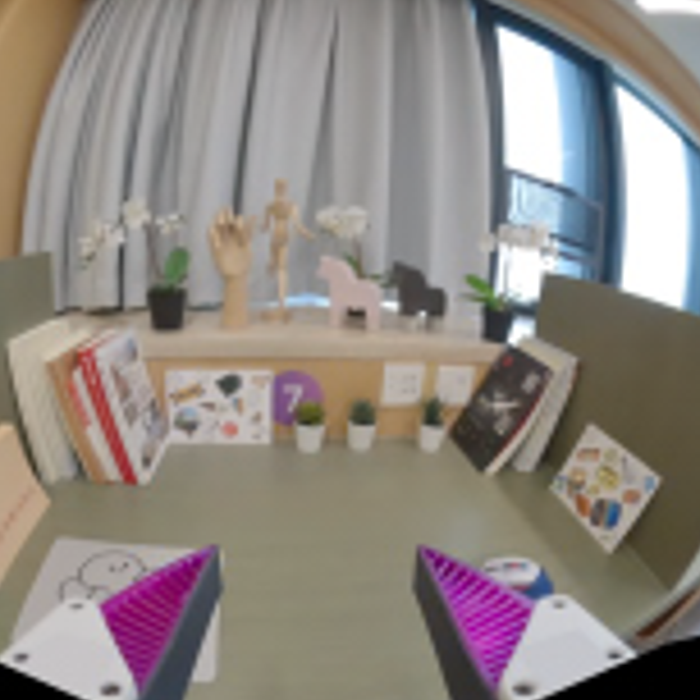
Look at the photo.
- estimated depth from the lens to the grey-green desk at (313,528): 0.540 m
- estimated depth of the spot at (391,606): 0.406 m
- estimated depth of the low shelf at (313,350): 0.767 m
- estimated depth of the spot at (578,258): 1.479 m
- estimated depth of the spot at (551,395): 0.699 m
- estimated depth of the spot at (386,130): 1.012 m
